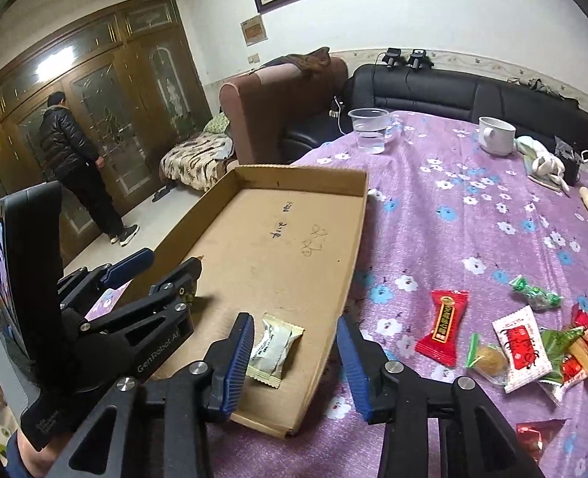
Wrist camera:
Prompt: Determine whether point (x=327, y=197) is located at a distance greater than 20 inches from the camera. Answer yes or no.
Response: No

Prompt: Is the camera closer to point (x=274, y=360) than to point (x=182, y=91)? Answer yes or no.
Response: Yes

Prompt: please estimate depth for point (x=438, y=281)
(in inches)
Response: 8.1 inches

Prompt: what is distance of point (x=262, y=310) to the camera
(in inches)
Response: 8.6 inches

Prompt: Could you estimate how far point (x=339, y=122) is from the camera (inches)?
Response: 55.6 inches

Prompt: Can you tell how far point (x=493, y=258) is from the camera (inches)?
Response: 8.2 inches

